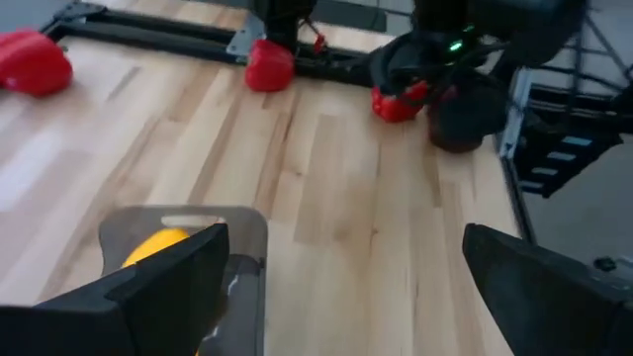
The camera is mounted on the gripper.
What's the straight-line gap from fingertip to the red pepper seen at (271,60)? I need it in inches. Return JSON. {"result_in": 16.6}
